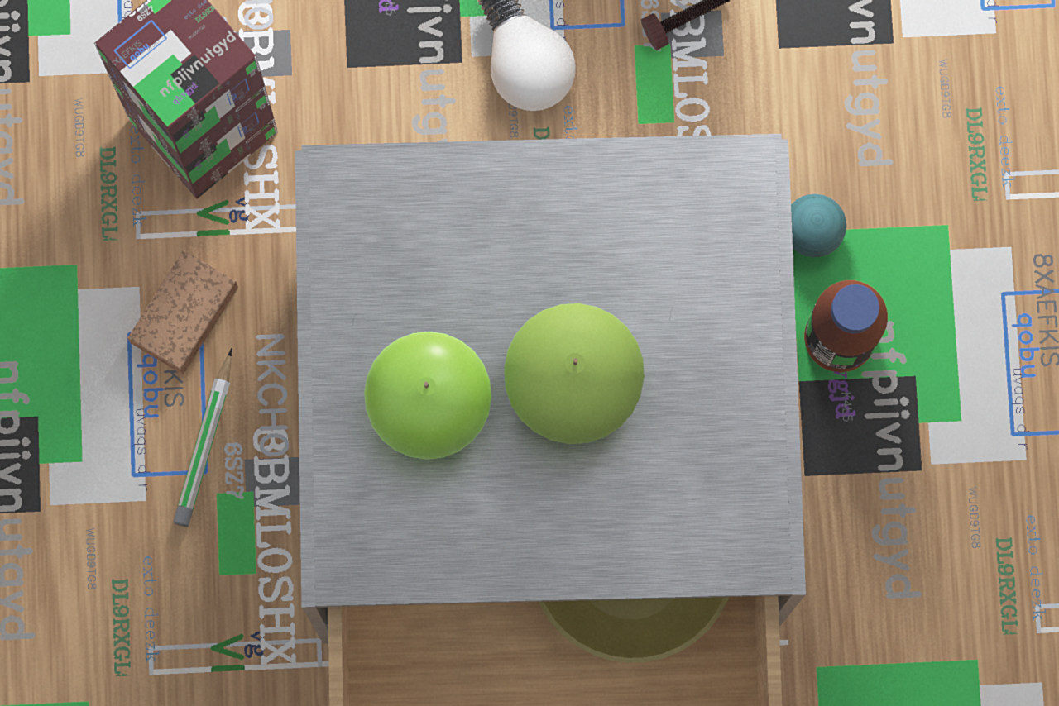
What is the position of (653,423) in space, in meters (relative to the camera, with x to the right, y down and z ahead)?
(0.074, 0.043, 2.170)

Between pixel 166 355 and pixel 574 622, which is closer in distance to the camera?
pixel 574 622

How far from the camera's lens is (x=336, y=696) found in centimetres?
217.3

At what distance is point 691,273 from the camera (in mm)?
2185

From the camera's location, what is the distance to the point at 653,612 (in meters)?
2.27

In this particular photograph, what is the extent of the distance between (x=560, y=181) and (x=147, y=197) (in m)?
0.38

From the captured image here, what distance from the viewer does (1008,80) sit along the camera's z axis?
246.4 centimetres

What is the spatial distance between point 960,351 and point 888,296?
2.43 inches

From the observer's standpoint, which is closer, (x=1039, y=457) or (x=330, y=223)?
(x=330, y=223)

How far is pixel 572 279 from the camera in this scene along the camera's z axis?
2.19 metres

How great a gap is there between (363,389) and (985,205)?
1.673 feet

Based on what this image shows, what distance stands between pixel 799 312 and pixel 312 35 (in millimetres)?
383

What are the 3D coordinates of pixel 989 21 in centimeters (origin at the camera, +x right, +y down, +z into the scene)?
(31.5, -22.8, 247.1)

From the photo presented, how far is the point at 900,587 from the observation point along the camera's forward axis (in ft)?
7.89

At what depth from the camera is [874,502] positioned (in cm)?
241.6

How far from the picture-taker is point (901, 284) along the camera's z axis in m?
2.44

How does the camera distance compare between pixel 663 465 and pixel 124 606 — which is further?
pixel 124 606
